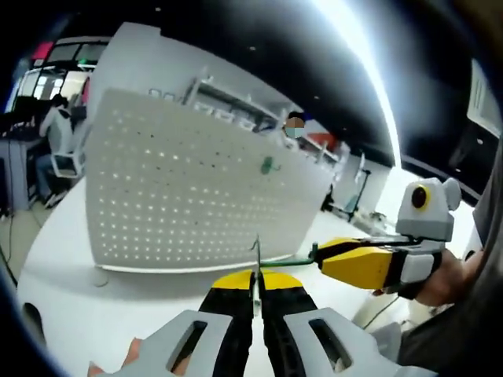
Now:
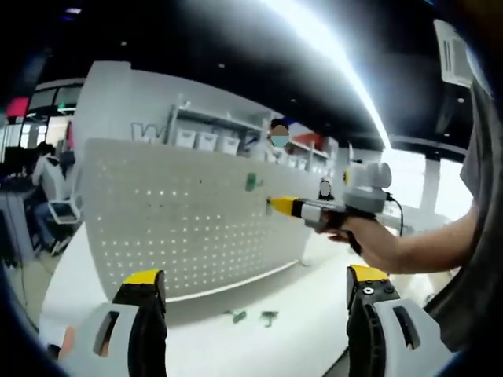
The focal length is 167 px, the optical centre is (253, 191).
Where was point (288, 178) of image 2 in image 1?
[304, 170]
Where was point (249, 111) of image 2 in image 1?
[270, 99]
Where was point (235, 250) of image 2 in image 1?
[236, 231]
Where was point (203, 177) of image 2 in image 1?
[221, 149]
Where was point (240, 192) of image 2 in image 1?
[254, 173]
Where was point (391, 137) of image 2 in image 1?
[403, 157]
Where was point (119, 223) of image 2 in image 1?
[122, 181]
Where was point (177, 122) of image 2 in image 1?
[196, 95]
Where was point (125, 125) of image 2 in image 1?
[143, 89]
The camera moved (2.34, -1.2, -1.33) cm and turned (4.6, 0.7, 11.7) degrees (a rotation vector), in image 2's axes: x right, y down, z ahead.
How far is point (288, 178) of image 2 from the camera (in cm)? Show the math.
Match in image 1: (304, 170)
Lens distortion: small
Corrected for the turn = (304, 170) rotated by (-4.6, -0.7, -11.7) degrees = (297, 174)
Parallax in x = 297 − 288 = 9 px, too small to triangulate
Depth ≈ 49.3 cm
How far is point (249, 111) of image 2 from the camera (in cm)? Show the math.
Match in image 1: (270, 99)
Lens distortion: too large to triangulate
Depth ≈ 314.3 cm
